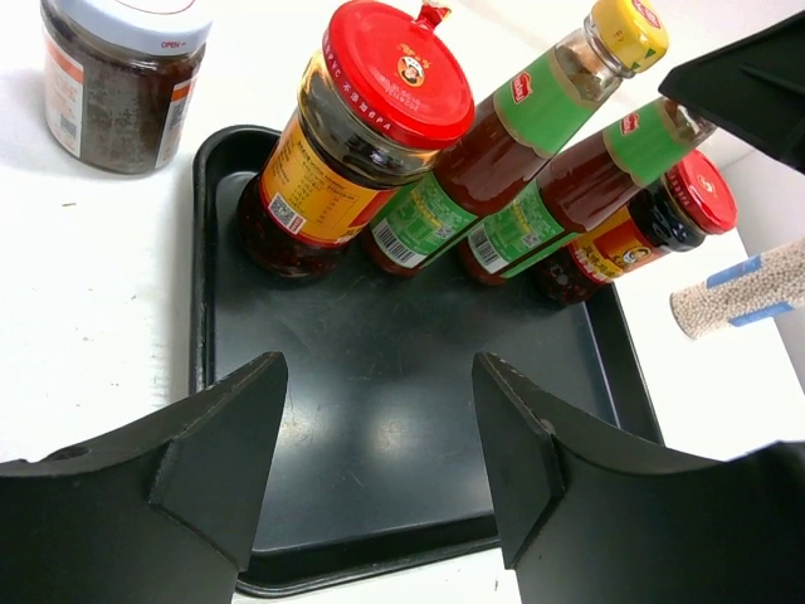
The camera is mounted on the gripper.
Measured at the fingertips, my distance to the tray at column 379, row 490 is 13.7 centimeters.
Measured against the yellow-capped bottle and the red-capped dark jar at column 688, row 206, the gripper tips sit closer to the yellow-capped bottle.
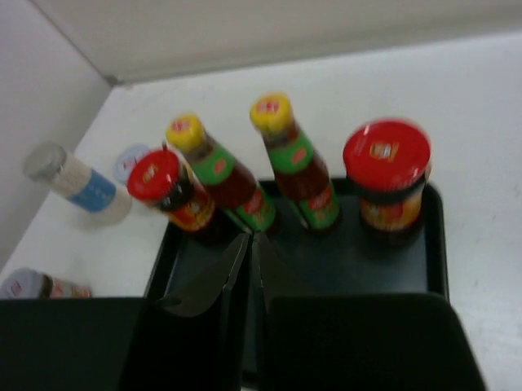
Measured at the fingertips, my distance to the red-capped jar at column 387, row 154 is 15.4 centimeters.
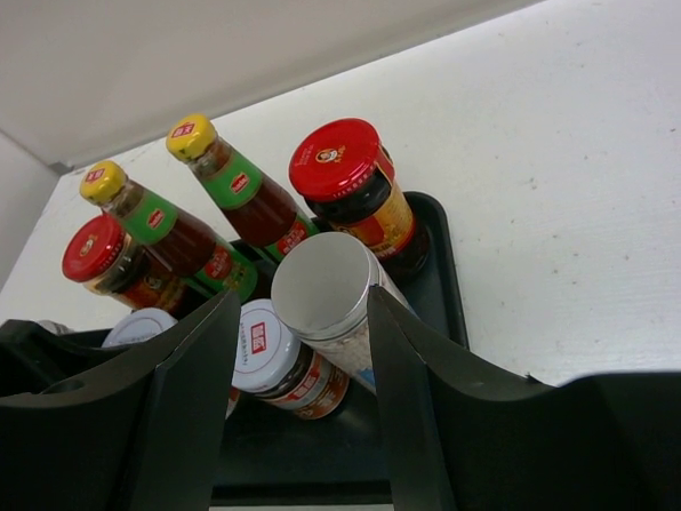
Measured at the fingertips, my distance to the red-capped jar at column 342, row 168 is 15.3 centimeters.
